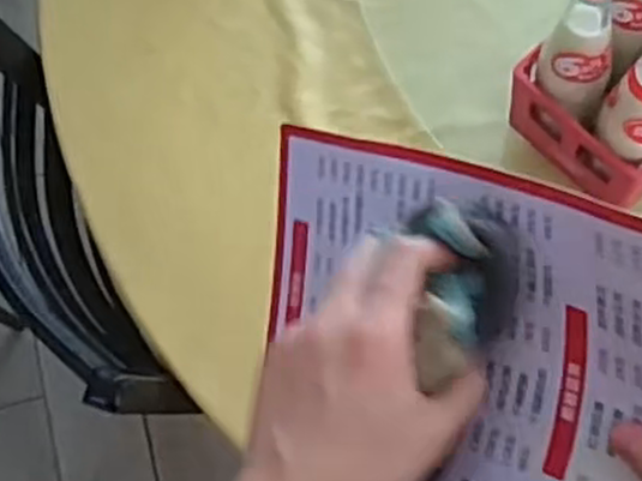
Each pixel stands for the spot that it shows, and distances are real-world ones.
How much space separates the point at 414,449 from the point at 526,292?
9.4 cm

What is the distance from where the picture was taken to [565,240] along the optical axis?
16.30 inches

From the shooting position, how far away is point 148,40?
888mm

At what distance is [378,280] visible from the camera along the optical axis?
426mm

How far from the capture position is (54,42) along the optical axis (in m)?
0.90

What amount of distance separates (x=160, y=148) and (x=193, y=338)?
0.18m

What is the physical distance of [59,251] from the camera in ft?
3.08

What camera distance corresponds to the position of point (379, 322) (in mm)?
411

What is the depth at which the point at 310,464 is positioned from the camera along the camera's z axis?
401 millimetres

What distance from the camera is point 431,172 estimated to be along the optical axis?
477 mm

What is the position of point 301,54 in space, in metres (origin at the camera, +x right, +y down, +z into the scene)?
(-0.017, -0.176, 0.873)

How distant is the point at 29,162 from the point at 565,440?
65.2 centimetres

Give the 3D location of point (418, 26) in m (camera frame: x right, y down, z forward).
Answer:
(0.093, -0.202, 0.866)

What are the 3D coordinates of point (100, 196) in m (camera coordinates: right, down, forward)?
(-0.193, -0.040, 0.834)

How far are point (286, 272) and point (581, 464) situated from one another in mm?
216

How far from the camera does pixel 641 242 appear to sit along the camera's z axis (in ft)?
1.23

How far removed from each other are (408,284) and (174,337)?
0.43m

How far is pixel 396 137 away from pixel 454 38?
0.12 m
